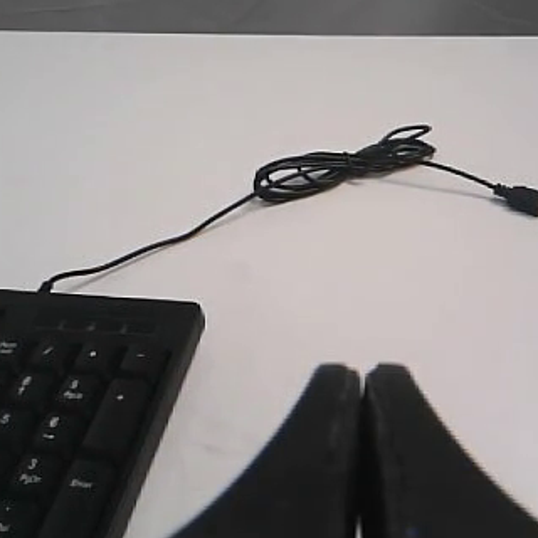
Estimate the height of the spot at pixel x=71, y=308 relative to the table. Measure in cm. 2.1
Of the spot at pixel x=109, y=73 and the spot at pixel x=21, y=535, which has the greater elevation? spot at pixel x=21, y=535
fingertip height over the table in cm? 16.6
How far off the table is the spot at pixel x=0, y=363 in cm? 2.3
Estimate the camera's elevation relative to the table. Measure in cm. 26.4
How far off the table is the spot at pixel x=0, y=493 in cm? 2.1
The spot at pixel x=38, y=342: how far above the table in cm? 2.1
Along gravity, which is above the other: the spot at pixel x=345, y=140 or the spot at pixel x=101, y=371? spot at pixel x=101, y=371
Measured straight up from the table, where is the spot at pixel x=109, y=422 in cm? 2.3
